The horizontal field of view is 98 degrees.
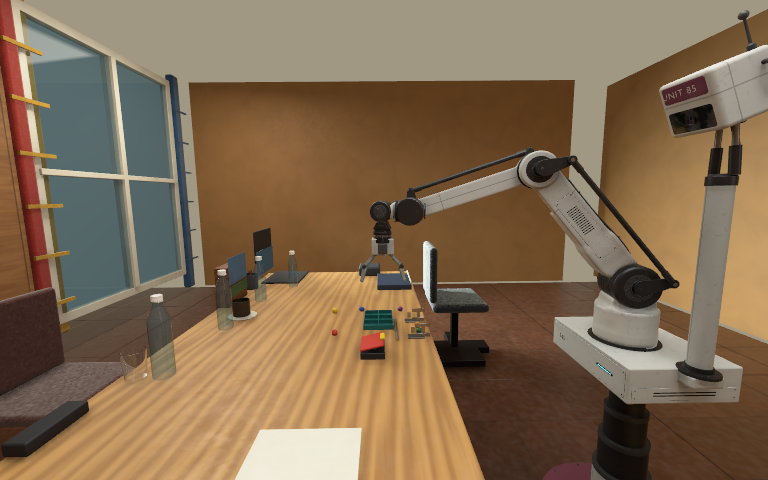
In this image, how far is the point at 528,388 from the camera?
2.347 metres

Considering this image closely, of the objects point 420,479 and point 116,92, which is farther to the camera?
point 116,92

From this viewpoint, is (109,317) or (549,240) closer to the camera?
(109,317)

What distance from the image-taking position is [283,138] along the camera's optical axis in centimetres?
492.3

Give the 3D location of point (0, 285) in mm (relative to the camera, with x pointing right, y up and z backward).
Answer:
(-2736, -325, -2381)

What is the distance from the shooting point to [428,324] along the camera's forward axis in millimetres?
1404

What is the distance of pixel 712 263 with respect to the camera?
2.627 feet

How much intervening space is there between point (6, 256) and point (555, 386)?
406.2 cm

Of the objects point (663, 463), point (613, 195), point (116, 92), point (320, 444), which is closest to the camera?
point (320, 444)

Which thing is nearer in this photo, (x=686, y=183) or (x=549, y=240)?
(x=686, y=183)

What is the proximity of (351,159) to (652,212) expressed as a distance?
411.6 cm

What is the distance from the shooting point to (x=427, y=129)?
16.183 ft

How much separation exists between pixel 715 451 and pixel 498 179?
2018 millimetres

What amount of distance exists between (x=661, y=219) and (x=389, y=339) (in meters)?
4.521

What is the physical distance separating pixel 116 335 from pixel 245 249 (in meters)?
2.047

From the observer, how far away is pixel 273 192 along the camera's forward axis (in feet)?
16.484

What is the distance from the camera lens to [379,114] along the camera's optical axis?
16.063 feet

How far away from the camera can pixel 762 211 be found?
121.83 inches

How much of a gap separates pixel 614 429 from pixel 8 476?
5.218ft

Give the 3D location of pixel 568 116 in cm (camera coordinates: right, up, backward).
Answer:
(272.8, 182.6, -493.4)

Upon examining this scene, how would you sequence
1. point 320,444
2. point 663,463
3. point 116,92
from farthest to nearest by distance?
1. point 116,92
2. point 663,463
3. point 320,444

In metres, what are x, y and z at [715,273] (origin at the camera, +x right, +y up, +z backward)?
(0.795, -0.080, -0.800)

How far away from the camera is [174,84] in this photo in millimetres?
4376
